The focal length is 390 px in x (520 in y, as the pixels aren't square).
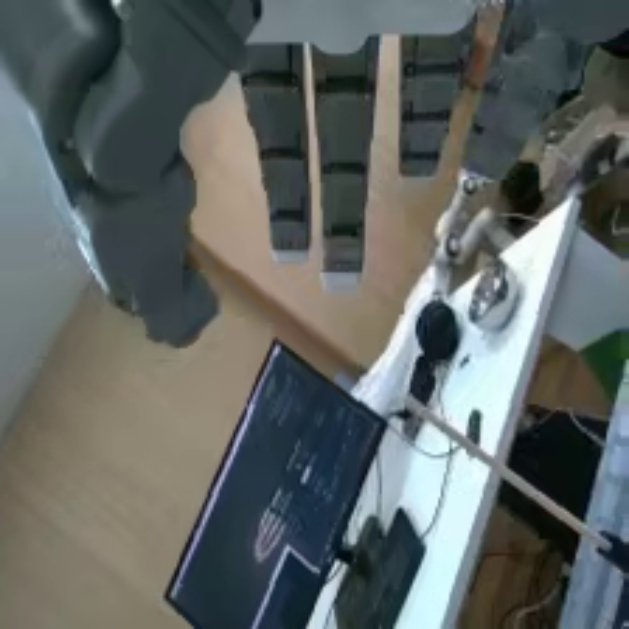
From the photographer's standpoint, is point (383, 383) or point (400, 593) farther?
point (383, 383)

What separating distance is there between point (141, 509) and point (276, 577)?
1893 mm

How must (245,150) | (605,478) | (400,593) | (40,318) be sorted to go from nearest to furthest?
1. (605,478)
2. (400,593)
3. (40,318)
4. (245,150)

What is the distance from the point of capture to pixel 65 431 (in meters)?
2.449

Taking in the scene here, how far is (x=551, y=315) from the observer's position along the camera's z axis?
67.0 centimetres

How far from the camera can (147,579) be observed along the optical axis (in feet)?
7.723

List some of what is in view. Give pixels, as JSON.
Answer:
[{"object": "chopstick", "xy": [515, 478]}]

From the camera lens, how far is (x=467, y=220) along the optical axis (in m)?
2.794

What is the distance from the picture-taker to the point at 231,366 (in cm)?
262.7

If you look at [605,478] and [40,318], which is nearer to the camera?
[605,478]

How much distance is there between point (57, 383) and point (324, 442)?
231.4cm

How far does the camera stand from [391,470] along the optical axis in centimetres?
101.6

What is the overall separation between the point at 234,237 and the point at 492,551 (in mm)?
1999

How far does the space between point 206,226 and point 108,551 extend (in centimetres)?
166.5

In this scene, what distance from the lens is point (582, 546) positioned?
11.91 inches

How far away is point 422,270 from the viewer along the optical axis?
2710mm

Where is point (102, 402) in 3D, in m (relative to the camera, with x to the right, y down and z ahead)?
(-1.408, 0.442, 2.492)

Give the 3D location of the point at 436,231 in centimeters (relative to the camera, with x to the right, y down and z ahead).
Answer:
(81.2, -42.2, 264.3)
